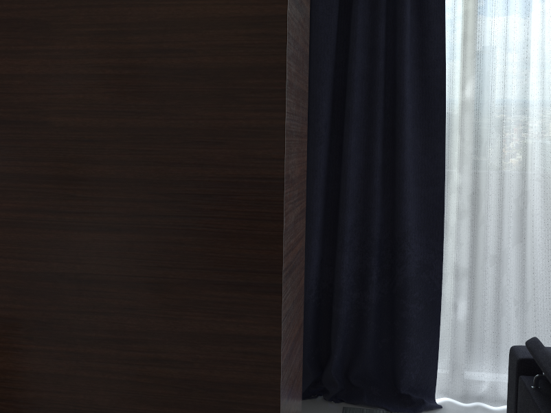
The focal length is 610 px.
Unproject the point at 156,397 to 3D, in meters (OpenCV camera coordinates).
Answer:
(-0.32, 0.52, 1.70)

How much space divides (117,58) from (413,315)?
85.0 inches

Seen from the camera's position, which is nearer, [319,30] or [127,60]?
[127,60]

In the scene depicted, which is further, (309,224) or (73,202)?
(309,224)

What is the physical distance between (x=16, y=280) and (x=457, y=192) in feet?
7.37

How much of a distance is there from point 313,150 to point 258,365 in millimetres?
1674

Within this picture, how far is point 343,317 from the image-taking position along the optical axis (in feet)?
10.5

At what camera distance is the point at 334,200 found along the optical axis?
3248 mm

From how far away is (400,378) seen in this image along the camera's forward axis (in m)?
3.22

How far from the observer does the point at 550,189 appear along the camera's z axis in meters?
3.07

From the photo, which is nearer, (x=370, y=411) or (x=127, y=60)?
(x=127, y=60)

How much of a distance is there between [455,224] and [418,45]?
955 mm

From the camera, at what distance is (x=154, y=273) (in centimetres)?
166

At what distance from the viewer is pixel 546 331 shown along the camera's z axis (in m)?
3.15

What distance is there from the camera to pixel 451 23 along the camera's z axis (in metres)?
3.06

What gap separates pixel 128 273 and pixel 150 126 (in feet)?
1.33

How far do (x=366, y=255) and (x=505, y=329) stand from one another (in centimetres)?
83

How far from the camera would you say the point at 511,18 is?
3.02 metres

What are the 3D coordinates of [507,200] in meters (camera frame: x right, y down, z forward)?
(1.20, -0.03, 3.13)

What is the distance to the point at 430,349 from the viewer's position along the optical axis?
3.22m

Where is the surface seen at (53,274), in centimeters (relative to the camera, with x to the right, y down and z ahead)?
(-62, 19, 172)
